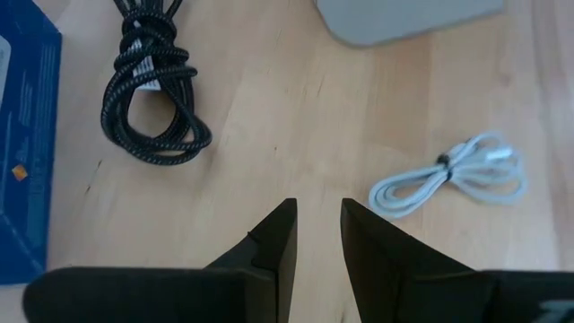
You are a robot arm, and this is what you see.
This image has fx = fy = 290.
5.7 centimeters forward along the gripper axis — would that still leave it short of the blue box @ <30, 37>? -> yes
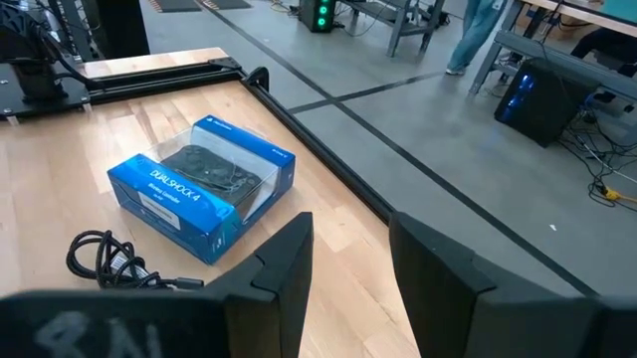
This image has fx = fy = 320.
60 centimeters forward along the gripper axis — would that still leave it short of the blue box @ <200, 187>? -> no
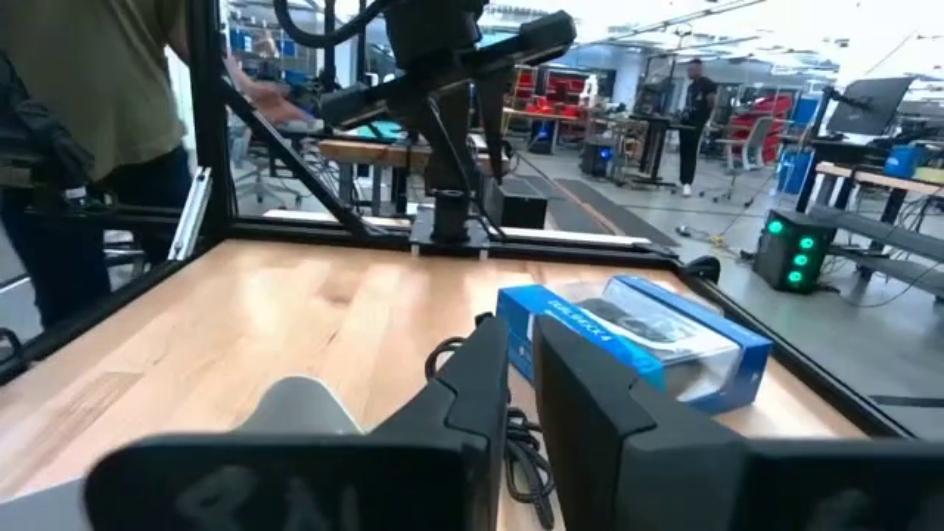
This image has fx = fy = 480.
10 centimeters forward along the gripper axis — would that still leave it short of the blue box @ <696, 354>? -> yes
